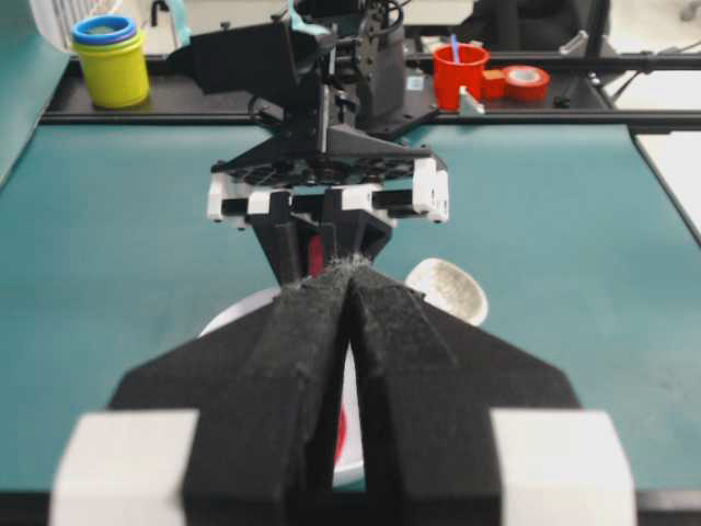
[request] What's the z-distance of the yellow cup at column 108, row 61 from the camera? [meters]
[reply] 0.805 meters
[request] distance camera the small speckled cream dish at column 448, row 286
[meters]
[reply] 0.544 meters
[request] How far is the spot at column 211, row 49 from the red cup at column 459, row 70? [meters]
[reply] 0.523 meters
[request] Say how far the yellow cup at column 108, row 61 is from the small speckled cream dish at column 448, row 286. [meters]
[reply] 0.504 meters
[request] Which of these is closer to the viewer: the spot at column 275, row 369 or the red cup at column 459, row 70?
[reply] the spot at column 275, row 369
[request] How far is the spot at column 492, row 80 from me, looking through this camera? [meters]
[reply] 0.862 meters
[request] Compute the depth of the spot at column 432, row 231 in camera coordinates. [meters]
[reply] 0.633 meters
